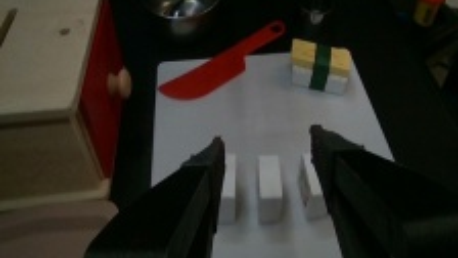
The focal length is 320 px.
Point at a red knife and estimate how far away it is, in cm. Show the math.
Location: (230, 64)
Edges: (170, 97), (283, 34)
Apparent size = √((283 − 170)² + (97 − 34)²) = 129 px
True size ≈ 18.2 cm
Distance = focal length × true size / apparent size = 320 × 18.2 / 129 = 45.1 cm
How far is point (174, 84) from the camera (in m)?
0.413
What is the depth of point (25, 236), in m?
0.297
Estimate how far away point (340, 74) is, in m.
0.411
